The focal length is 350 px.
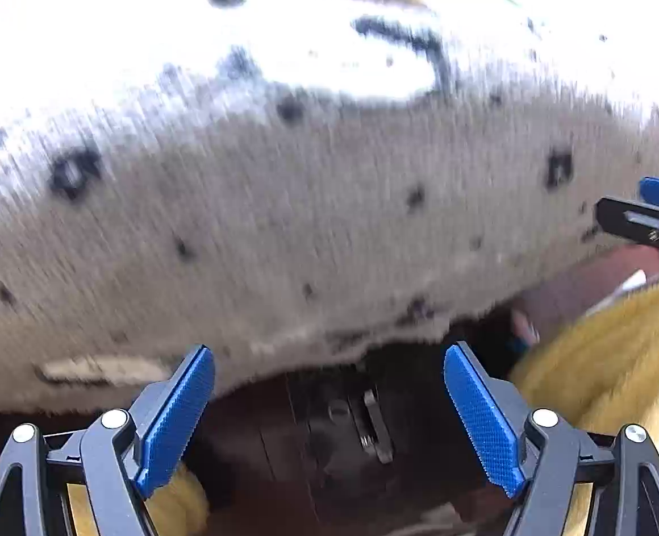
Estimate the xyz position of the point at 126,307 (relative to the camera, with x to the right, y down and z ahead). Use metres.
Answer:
(-0.091, 0.019, 0.139)

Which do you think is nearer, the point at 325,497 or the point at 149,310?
the point at 149,310

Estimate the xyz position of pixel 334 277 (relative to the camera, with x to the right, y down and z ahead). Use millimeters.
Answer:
(2, 5, 169)

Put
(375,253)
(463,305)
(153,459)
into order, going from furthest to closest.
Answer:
(463,305) > (375,253) > (153,459)

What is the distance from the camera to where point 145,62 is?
5.07 inches

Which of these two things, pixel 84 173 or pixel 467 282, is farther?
pixel 467 282

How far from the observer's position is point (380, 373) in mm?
528

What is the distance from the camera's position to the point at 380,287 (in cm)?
19.1

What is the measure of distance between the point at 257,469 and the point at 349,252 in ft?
1.574

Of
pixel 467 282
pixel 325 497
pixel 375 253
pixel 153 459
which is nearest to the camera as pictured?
pixel 153 459

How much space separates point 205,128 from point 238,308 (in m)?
0.084

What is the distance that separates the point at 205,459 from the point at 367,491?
25.8 centimetres

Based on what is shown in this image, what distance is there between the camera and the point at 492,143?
0.485 feet

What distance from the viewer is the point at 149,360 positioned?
0.174 m

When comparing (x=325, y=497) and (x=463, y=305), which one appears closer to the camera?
(x=463, y=305)

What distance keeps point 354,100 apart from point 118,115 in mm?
99

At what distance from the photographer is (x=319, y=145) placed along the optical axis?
0.426ft

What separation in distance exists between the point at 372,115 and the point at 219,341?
0.448 feet

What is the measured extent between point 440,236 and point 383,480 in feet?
1.371

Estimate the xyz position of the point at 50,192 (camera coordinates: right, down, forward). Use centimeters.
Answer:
(-11.5, -2.9, 10.7)

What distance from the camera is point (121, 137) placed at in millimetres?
114

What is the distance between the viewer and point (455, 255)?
19.1 centimetres

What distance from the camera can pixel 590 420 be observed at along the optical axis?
0.256 m
